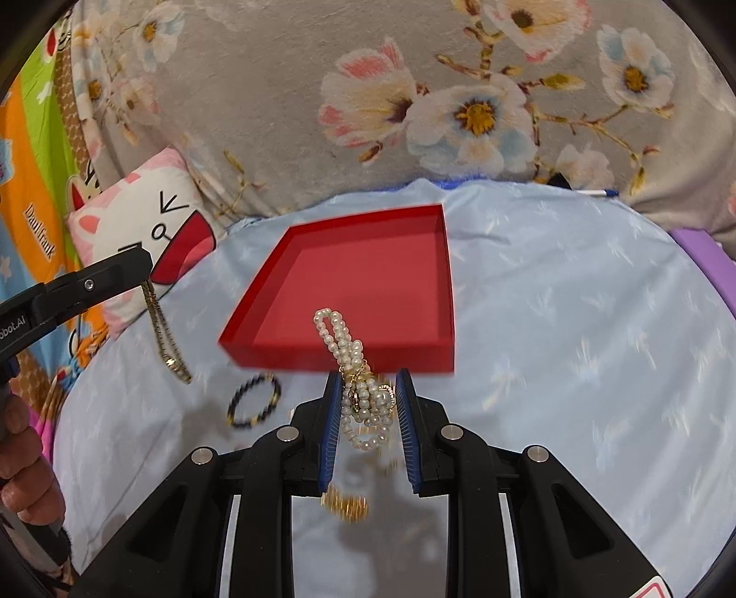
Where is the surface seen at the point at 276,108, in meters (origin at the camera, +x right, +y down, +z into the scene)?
(-0.166, -0.357, 0.394)

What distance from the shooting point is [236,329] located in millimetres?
308

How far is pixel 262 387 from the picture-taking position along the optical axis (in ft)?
0.924

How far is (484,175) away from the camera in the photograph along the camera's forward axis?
446 millimetres

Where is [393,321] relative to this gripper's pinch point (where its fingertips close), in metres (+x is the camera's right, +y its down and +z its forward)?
(0.025, -0.023, 0.178)

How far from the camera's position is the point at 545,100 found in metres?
0.288

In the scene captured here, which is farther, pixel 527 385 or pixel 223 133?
pixel 223 133

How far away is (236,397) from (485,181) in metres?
0.487

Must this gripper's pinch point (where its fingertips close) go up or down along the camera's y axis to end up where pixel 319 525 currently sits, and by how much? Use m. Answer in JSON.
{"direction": "down", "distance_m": 0.129}

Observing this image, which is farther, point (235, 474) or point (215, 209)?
point (215, 209)

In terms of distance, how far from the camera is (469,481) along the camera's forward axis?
0.056 meters

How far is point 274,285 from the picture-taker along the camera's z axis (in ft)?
1.281

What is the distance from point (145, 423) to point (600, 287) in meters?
0.606

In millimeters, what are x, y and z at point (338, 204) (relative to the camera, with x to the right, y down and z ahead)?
(-60, -203, 525)

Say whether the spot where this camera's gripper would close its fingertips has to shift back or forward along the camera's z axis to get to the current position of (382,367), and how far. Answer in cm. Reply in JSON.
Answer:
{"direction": "forward", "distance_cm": 12.0}

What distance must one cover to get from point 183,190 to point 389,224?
0.496 metres

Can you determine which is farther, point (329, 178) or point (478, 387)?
point (329, 178)

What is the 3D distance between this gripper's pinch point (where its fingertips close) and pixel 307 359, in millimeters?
143

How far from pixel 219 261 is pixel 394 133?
1.322 ft

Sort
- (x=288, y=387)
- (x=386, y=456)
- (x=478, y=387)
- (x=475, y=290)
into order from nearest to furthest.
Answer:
(x=386, y=456)
(x=478, y=387)
(x=288, y=387)
(x=475, y=290)

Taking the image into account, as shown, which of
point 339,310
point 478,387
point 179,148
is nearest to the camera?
point 478,387

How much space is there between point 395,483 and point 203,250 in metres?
0.586

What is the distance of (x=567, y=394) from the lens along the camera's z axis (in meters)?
0.195

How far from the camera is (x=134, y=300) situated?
17.75 inches

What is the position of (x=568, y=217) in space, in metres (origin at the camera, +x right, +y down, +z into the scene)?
(0.289, -0.133, 0.326)

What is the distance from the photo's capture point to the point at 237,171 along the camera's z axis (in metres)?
0.521

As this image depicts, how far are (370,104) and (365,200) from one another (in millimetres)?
184
